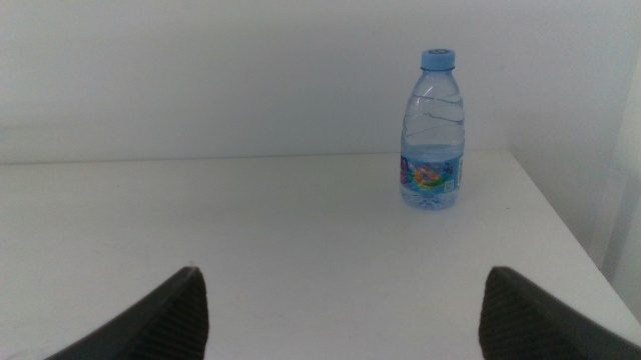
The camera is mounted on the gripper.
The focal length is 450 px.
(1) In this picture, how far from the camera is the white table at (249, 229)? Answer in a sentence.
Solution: The distance between the camera and the white table at (249, 229) comes out to 19.2 inches.
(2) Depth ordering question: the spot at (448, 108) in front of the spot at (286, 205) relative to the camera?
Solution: yes
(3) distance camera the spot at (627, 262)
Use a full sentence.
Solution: The distance between the lens and the spot at (627, 262) is 23.1 inches.
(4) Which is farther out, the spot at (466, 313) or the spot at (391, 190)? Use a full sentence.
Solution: Of the spot at (466, 313) and the spot at (391, 190), the one with the larger depth is the spot at (391, 190).
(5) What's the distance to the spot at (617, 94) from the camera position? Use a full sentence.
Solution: The z-distance from the camera to the spot at (617, 94) is 23.0 inches.
